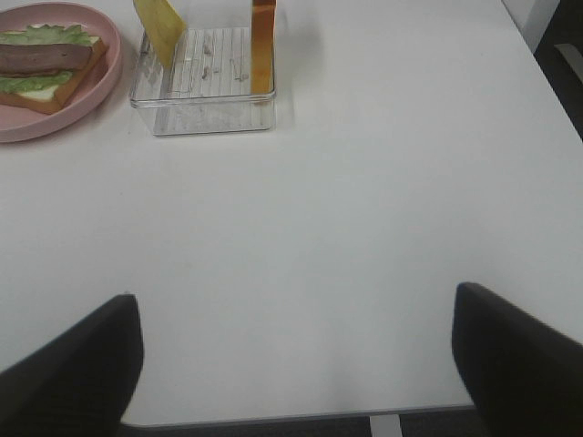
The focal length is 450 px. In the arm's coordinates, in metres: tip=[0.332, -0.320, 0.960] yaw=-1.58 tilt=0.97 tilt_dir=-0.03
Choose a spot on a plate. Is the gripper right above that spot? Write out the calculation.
Plate: pixel (21, 123)
Where the gripper would land: below the image
Offset right in the image ≈ -0.251 m
Offset up in the image ≈ 0.281 m
Image right, in the arm's axes = (cos(yaw), sin(yaw)) = (cos(-1.58), sin(-1.58)) = (-0.009, -1.000)
Image up, in the arm's axes = (-sin(yaw), cos(yaw)) = (1.000, -0.009)
Move = offset right × image right + offset up × image up = -0.251 × (-0.009, -1.000) + 0.281 × (1.000, -0.009) = (0.283, 0.248) m
New position = tip + move = (0.332, -0.320) + (0.283, 0.248) = (0.615, -0.072) m
Distance to move = √(0.283² + 0.248²) = 0.376 m
Lined up (within 0.02 m)? 0.376 ≥ 0.02, so no
